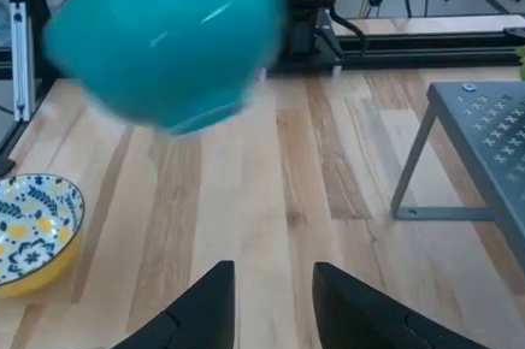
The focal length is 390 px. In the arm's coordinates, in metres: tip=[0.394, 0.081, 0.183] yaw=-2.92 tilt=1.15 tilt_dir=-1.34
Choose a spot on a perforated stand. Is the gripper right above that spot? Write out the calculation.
Perforated stand: pixel (523, 171)
Where the gripper would land: below the image
Gap right in the image ≈ 0.149 m
Gap up in the image ≈ 0.106 m
Image right, in the arm's axes = (cos(yaw), sin(yaw)) = (cos(-2.92), sin(-2.92)) = (-0.976, -0.220)
Image up, in the arm's axes = (-sin(yaw), cos(yaw)) = (0.220, -0.976)
Move = gap right × image right + gap up × image up = 0.149 × (-0.976, -0.220) + 0.106 × (0.220, -0.976) = (-0.122, -0.136) m
New position = tip + move = (0.394, 0.081) + (-0.122, -0.136) = (0.272, -0.055) m
Length of the move = √((-0.122)² + (-0.136)²) = 0.183 m
Lined up (within 0.02 m)? 0.183 ≥ 0.02, so no
